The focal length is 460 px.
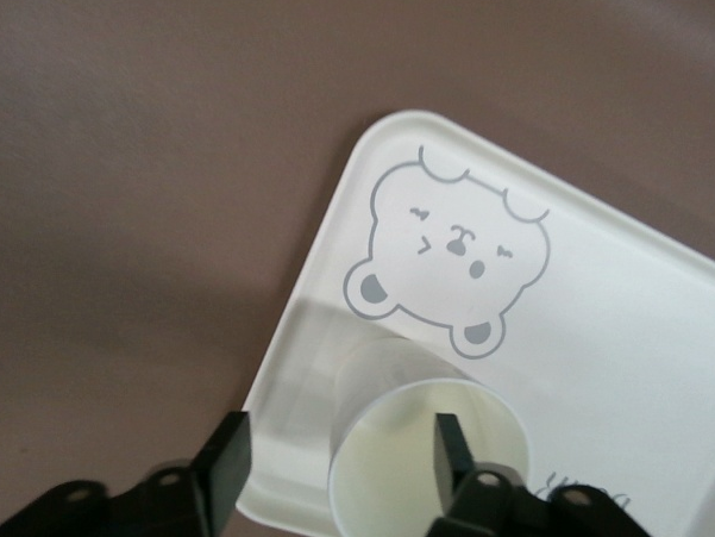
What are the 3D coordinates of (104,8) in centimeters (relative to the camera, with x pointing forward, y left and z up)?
(20.1, 10.9, 11.1)

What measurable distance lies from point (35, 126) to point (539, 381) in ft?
0.906

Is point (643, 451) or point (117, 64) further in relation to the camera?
point (643, 451)

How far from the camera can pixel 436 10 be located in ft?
0.723

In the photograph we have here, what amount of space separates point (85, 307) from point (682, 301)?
1.041ft

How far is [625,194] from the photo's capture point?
0.814ft

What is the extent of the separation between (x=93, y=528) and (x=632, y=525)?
0.382 ft

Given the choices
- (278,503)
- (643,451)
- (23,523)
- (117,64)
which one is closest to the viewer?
(23,523)

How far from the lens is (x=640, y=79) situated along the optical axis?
0.240 meters

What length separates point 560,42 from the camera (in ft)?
0.758

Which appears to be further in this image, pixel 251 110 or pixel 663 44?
pixel 663 44

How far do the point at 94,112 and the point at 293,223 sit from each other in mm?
99

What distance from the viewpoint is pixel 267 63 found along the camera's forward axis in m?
0.214

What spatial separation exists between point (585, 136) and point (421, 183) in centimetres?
9.4

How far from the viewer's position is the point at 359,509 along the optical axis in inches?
6.82

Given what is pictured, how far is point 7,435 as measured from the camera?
22.1 centimetres

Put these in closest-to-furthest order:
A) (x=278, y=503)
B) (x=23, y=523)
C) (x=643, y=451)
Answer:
(x=23, y=523), (x=278, y=503), (x=643, y=451)

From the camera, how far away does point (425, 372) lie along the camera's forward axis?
167 mm

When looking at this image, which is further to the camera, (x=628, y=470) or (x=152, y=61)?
(x=628, y=470)

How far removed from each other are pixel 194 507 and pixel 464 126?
0.201 m

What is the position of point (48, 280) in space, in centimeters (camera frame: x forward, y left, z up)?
(21.4, 14.2, -0.6)

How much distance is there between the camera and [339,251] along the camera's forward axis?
22.6 cm

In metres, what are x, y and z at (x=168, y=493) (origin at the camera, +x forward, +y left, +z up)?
(0.108, 0.044, -0.053)
